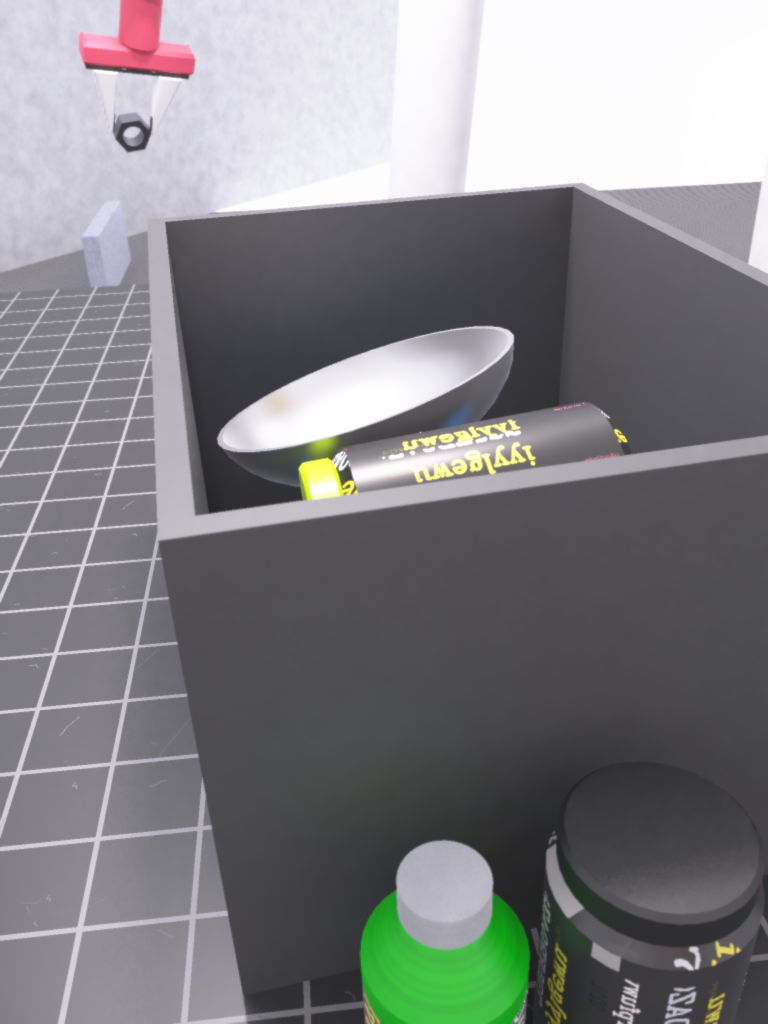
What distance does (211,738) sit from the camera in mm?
309

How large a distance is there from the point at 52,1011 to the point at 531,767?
0.717ft

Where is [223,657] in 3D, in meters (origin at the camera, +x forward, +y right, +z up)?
(0.293, -0.050, -0.046)

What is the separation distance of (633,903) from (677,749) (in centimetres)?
9.8

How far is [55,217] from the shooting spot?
13.233 ft

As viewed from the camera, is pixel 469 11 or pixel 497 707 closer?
pixel 497 707

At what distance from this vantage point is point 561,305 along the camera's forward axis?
2.255 ft

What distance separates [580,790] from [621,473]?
0.11 meters

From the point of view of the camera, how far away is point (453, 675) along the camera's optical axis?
0.32m

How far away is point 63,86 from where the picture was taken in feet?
12.76

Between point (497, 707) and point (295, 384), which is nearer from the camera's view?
point (497, 707)

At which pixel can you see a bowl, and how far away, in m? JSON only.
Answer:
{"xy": [371, 399], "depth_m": 0.569}

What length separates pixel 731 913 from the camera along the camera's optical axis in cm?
27.7

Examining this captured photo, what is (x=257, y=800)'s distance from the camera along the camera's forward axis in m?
0.33

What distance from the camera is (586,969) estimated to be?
0.30 metres

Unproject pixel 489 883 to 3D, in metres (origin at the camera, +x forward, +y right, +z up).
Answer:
(0.290, 0.033, -0.115)

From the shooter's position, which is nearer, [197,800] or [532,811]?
[532,811]

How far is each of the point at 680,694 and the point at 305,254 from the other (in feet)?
1.32
